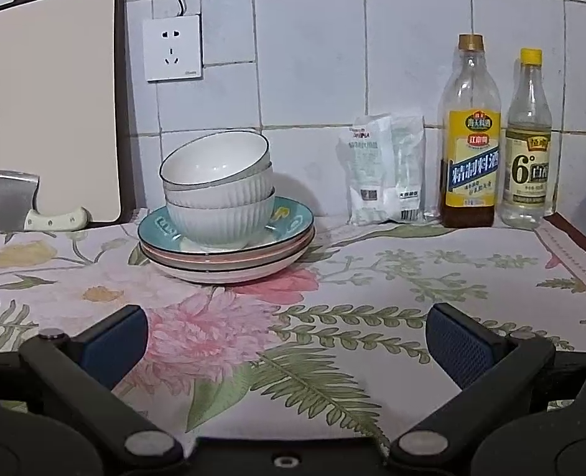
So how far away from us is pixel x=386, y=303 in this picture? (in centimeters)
43.4cm.
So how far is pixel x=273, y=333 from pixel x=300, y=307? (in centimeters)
4.9cm.
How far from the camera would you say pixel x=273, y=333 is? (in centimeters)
39.3cm.
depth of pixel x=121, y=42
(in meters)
0.598m.
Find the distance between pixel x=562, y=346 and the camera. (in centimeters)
34.2cm.
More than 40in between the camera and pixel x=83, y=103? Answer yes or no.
No.
